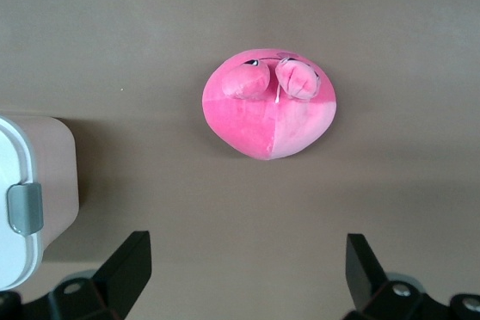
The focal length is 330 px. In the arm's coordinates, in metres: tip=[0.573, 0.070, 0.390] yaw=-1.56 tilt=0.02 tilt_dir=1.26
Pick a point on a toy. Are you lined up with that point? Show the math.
Toy: at (270, 102)
Going straight down, the gripper lands at: (268, 145)
Offset right in the image ≈ 0.005 m
Offset up in the image ≈ 0.056 m
Image right, in the arm's axes = (cos(yaw), sin(yaw)) = (cos(-1.56), sin(-1.56)) = (0.011, -1.000)
Image up, in the arm's axes = (-sin(yaw), cos(yaw)) = (1.000, 0.011)
Move = offset right × image right + offset up × image up = 0.005 × (0.011, -1.000) + 0.056 × (1.000, 0.011) = (0.056, -0.004) m
Goal = tip + move = (0.573, 0.070) + (0.056, -0.004) = (0.629, 0.066) m
Distance to move = √(0.056² + (-0.004)²) = 0.056 m
Lined up (within 0.02 m)? 0.056 ≥ 0.02, so no
